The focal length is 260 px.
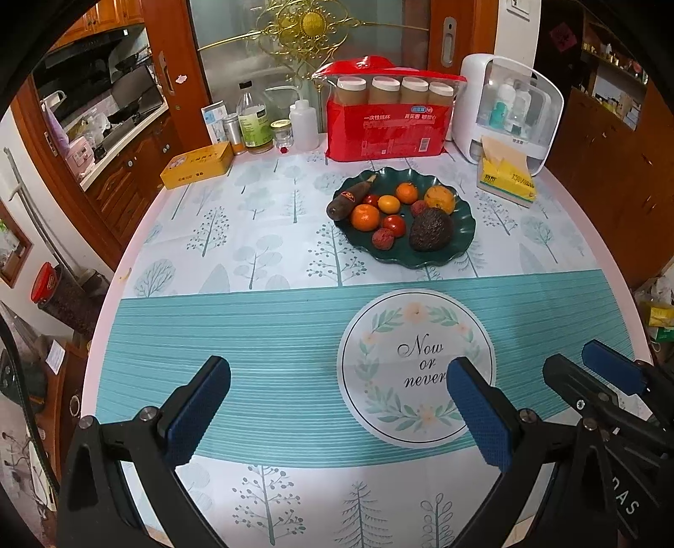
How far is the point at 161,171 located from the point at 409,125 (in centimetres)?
171.4

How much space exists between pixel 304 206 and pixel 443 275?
0.265 m

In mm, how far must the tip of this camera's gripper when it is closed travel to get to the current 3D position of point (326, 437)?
174

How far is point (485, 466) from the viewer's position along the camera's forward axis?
0.207 meters

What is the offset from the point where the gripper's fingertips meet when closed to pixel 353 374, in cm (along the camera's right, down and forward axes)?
(2.0, 6.7, 15.5)

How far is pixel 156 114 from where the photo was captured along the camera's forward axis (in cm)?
119.7

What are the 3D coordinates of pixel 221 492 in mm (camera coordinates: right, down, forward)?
(-131, 238, 205)

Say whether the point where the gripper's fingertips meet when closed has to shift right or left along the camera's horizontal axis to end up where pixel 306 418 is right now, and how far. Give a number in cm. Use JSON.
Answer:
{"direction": "left", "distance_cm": 3.2}

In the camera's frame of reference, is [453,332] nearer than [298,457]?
No

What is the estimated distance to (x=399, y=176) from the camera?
46.1 centimetres

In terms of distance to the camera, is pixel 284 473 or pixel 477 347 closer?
pixel 284 473

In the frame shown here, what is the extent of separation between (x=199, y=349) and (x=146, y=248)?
284 mm

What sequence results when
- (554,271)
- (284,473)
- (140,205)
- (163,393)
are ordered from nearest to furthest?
(284,473)
(163,393)
(554,271)
(140,205)

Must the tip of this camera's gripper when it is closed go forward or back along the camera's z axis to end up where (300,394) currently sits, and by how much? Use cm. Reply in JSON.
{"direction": "forward", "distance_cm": 14.4}

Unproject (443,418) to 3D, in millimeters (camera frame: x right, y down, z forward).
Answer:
(123, 151, 249)

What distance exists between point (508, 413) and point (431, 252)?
1.055 feet

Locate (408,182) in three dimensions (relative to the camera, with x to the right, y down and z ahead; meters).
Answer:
(0.127, -0.180, 0.416)

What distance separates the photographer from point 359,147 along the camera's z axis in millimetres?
493

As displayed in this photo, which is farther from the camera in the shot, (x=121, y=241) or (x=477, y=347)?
(x=121, y=241)

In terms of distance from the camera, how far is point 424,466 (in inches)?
8.67

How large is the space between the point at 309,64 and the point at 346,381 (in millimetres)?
713

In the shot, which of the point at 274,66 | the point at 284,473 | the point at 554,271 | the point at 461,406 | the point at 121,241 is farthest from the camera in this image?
the point at 121,241

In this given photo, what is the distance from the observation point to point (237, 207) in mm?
461

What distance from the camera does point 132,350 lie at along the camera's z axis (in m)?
0.303

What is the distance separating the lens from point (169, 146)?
4.680 feet

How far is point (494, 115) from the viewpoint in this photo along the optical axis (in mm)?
468

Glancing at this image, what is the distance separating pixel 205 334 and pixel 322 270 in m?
0.188
